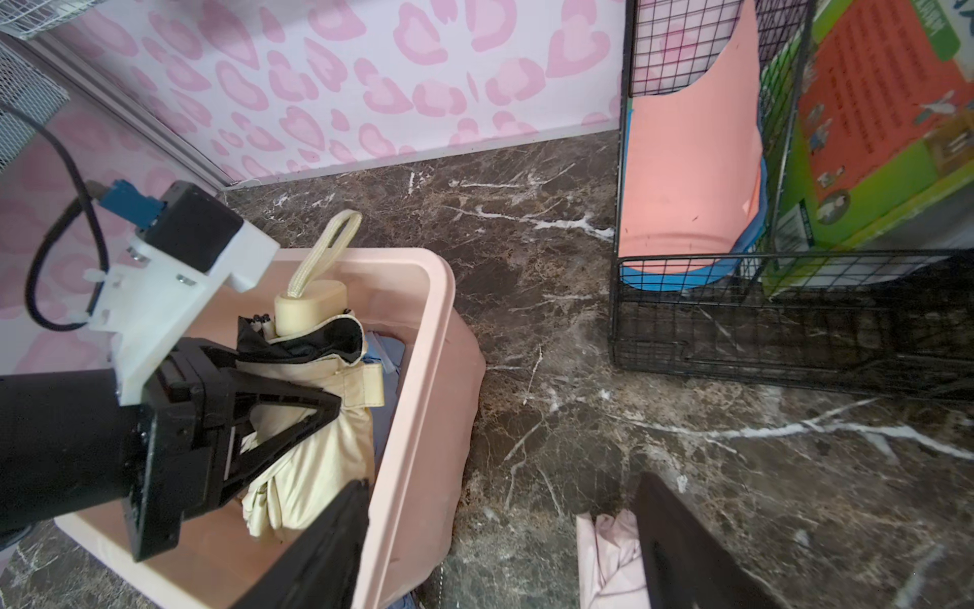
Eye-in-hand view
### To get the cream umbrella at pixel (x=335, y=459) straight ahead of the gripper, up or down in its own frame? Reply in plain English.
For pointing at the cream umbrella at pixel (x=335, y=459), the required vertical shift in the end effector's frame is down.

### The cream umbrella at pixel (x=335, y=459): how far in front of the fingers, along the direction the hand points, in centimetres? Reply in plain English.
In the pointing direction, the distance still to close between the jaws and the cream umbrella at pixel (x=335, y=459) is 10.0 centimetres.

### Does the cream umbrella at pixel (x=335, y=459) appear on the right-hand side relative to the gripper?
Nope.

